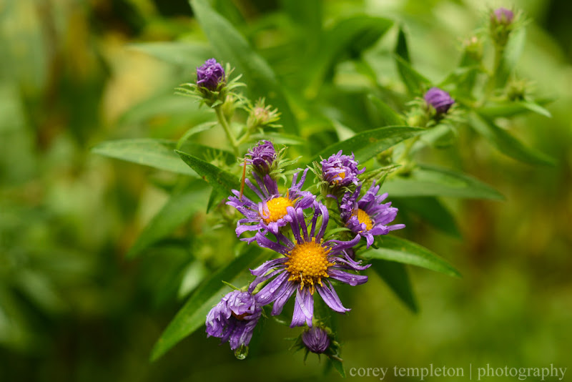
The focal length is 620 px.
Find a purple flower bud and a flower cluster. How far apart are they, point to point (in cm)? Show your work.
Purple flower bud: at (234, 319), depth ~ 15.1 cm
Flower cluster: at (299, 245), depth ~ 15.2 cm
Difference across the image ~ 2.4 cm
Depth difference = 15.2 - 15.1 = 0.1 cm
Straight-line distance = sqrt(difference across the image**2 + depth difference**2) = sqrt(2.4**2 + 0.1**2) = 2.4 cm
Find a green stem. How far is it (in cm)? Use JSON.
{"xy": [227, 129], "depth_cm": 17.3}
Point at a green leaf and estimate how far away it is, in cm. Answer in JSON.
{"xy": [439, 184], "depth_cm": 19.9}
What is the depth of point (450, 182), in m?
0.197
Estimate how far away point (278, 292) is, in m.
0.150
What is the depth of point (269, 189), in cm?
15.6
